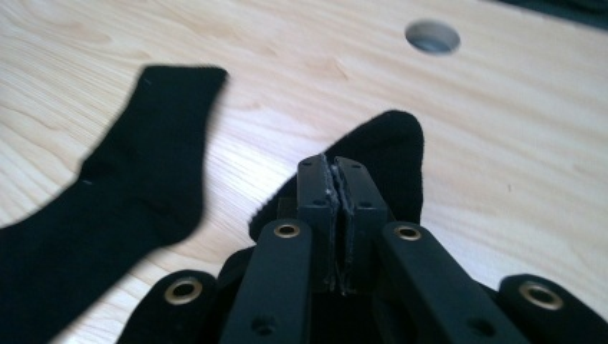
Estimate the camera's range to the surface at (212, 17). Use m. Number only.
0.30
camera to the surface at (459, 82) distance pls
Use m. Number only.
0.25
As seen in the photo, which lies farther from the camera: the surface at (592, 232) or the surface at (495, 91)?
surface at (495, 91)
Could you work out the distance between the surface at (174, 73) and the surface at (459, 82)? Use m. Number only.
0.23
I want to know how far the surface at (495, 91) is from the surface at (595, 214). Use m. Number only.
0.11
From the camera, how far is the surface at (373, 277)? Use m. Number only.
0.08
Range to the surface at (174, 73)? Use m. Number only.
0.25
